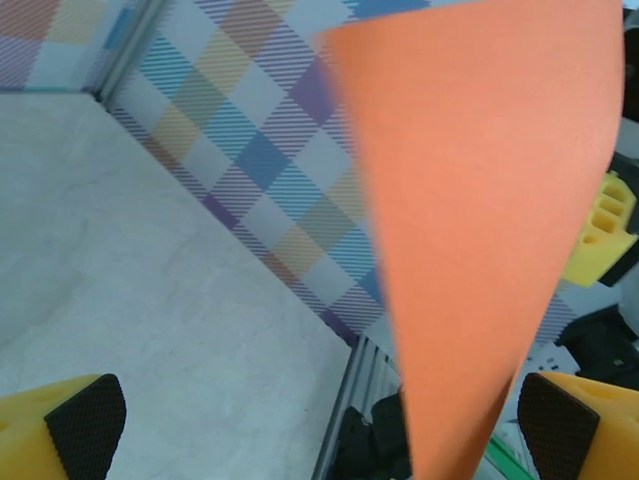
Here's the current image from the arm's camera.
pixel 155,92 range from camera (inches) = 32
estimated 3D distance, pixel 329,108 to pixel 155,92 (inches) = 14
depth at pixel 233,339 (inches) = 24
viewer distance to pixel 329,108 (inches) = 29
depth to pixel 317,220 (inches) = 32
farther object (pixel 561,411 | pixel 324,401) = pixel 324,401
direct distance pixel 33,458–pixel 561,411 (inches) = 4
